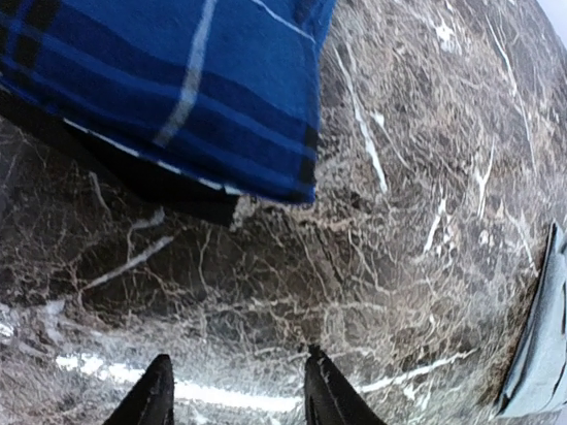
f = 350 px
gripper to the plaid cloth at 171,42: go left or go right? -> Left.
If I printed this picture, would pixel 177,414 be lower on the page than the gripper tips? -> Yes.
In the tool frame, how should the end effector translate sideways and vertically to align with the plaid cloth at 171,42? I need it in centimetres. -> 1.7 cm to the left, 8.5 cm up.
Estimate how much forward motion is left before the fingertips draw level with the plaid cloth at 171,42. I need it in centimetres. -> About 2.4 cm.
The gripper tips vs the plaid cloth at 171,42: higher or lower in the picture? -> Lower.
